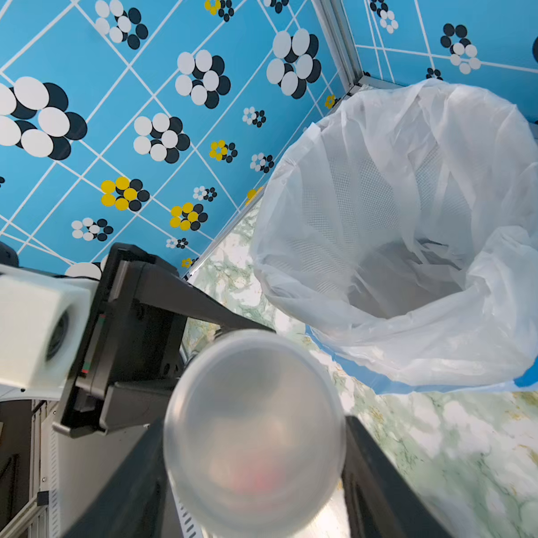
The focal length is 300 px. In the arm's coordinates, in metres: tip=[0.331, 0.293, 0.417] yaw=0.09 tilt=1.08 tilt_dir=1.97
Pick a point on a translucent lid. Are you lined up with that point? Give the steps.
Translucent lid: pixel (253, 432)
Where the gripper would land if lowered straight down: (247, 434)
Offset right in the picture ~ 0.003 m
Offset up in the picture ~ 0.001 m
Picture right, in the arm's axes = (cos(yaw), sin(yaw)) = (cos(0.09), sin(0.09)) = (0.996, 0.090)
Picture up, in the arm's axes = (-sin(yaw), cos(yaw)) = (-0.090, 0.996)
Move = offset right * picture right + offset up * picture up = 0.003 * (0.996, 0.090) + 0.001 * (-0.090, 0.996) = (0.003, 0.001) m
New position = tip + move = (0.331, 0.293) + (0.003, 0.001) = (0.334, 0.294) m
Length of the move = sqrt(0.003**2 + 0.001**2) = 0.003 m
Lined up (within 0.02 m)? 0.003 < 0.02, so yes
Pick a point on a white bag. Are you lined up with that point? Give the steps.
White bag: pixel (397, 256)
Where the gripper would land if lowered straight down: (247, 434)
Offset right in the picture ~ 0.059 m
Offset up in the picture ~ 0.248 m
Picture right, in the arm's axes = (cos(yaw), sin(yaw)) = (cos(0.09), sin(0.09)) = (0.996, 0.090)
Picture up, in the arm's axes = (-sin(yaw), cos(yaw)) = (-0.090, 0.996)
Move = offset right * picture right + offset up * picture up = 0.059 * (0.996, 0.090) + 0.248 * (-0.090, 0.996) = (0.036, 0.252) m
New position = tip + move = (0.331, 0.293) + (0.036, 0.252) = (0.367, 0.545) m
Length of the move = sqrt(0.036**2 + 0.252**2) = 0.255 m
Lined up (within 0.02 m)? 0.255 >= 0.02, so no
